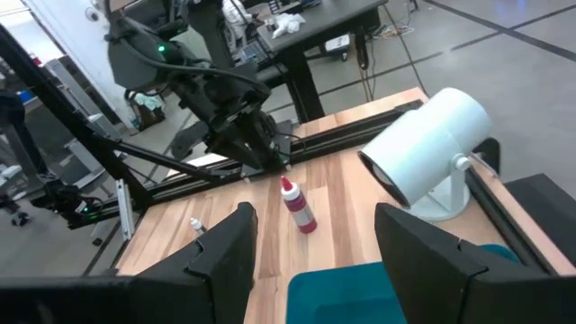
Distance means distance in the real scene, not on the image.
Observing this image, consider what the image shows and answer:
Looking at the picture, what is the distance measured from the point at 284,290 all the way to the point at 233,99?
11.54 inches

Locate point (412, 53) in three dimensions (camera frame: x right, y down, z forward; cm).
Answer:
(130.0, -115.2, 302.9)

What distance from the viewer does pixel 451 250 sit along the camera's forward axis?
0.068m

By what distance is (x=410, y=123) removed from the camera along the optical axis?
387 millimetres

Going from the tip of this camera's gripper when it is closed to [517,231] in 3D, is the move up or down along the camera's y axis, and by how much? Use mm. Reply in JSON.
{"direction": "down", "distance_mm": 69}

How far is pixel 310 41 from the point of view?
106.7 centimetres

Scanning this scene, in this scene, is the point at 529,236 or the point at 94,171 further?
the point at 94,171

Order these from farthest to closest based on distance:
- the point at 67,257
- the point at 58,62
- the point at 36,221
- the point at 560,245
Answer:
the point at 58,62 → the point at 36,221 → the point at 67,257 → the point at 560,245

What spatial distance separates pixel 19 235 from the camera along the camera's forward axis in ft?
9.759

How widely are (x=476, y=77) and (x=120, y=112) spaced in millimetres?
4259

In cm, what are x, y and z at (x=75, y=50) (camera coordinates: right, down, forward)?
(-269.5, -141.9, 362.1)

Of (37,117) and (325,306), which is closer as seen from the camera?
(325,306)

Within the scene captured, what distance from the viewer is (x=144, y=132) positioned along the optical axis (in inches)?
160.47

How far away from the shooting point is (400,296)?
8.8 centimetres

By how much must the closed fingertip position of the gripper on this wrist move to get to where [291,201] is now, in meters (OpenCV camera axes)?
(-0.007, 0.043, 0.363)

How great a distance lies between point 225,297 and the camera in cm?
6.9

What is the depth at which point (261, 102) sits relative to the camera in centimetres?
45.5

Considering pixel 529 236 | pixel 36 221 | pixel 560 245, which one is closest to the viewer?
pixel 529 236

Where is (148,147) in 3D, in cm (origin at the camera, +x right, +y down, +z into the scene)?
(-172.1, -19.9, 356.0)

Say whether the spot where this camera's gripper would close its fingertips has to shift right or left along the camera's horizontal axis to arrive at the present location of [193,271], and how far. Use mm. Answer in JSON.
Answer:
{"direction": "left", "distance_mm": 30}

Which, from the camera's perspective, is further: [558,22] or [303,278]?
[558,22]

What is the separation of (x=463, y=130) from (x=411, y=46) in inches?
129.52

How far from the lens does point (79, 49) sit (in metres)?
3.649

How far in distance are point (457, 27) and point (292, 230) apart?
11.588 ft

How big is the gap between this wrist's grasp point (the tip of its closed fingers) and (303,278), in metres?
0.297

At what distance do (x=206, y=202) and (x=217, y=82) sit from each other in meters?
0.394

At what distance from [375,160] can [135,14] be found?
36.6 centimetres
